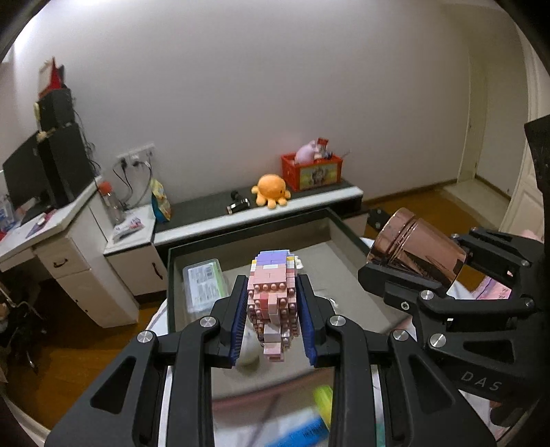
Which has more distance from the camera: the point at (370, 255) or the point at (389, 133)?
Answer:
the point at (389, 133)
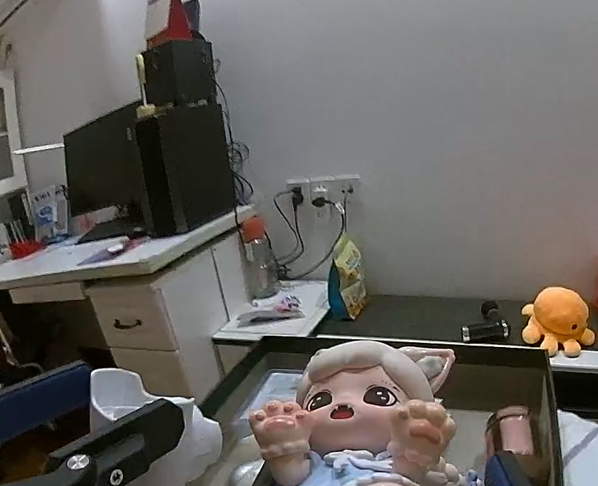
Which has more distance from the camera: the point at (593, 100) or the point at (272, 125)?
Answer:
the point at (272, 125)
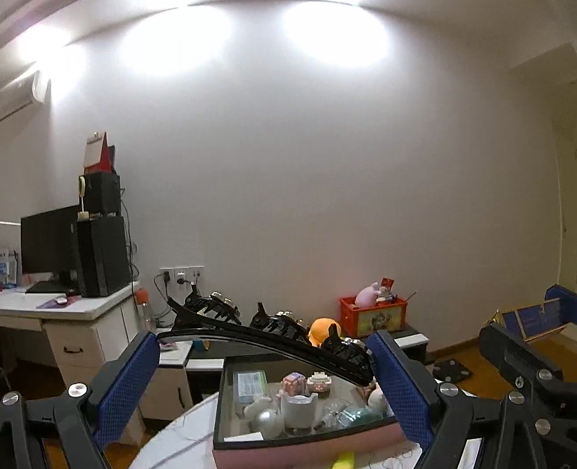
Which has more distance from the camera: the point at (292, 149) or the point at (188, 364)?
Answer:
the point at (292, 149)
